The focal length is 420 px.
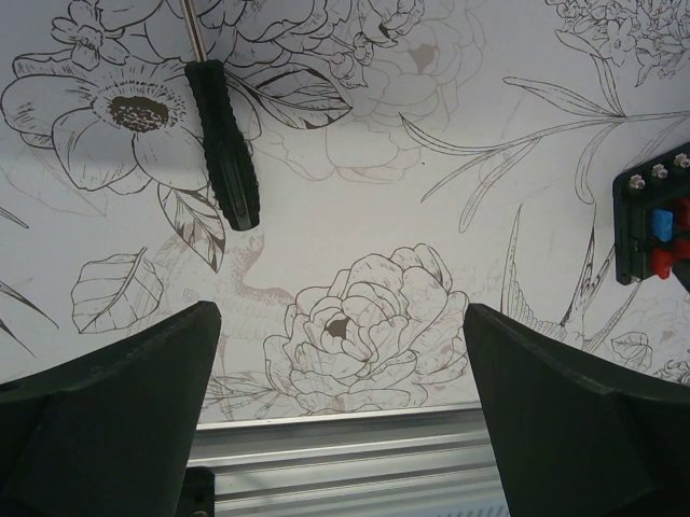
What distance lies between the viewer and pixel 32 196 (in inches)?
7.24

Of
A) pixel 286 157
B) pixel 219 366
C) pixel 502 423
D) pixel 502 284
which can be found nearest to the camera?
pixel 502 423

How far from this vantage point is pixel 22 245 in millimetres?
192

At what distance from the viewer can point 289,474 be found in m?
0.306

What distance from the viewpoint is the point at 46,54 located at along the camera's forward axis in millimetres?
162

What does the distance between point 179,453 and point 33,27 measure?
0.164 metres

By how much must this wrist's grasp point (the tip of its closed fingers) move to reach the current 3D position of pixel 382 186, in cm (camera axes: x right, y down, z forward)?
(2.5, -5.6, 7.1)

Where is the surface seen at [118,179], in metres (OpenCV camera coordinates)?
(-0.103, -0.036, 0.189)

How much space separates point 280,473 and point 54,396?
0.270m

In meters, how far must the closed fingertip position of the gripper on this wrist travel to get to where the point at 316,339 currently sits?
0.112

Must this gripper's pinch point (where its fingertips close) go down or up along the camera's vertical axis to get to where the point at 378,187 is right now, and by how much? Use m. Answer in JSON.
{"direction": "up", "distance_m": 0.056}

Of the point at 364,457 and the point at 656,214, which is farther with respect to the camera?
the point at 364,457

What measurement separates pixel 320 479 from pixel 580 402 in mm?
284

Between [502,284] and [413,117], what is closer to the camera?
[413,117]

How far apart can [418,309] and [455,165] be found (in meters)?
0.092

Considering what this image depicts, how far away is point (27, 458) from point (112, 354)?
3.4cm

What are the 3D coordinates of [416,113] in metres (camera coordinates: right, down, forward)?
(0.035, -0.072, 0.208)

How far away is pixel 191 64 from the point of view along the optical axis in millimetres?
167

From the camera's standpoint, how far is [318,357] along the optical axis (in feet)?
0.863

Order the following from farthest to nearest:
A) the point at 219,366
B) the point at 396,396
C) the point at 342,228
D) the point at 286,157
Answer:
the point at 396,396 > the point at 219,366 > the point at 342,228 > the point at 286,157

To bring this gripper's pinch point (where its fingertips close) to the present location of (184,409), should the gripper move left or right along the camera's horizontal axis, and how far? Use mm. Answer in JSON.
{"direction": "left", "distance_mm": 40}

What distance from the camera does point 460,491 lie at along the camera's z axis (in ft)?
1.192

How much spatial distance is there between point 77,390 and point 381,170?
0.172m

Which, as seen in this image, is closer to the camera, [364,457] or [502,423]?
[502,423]

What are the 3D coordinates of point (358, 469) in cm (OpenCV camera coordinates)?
(1.0, 15.9, 32.0)

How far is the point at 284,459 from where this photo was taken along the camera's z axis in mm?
295

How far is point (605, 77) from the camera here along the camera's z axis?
0.222m
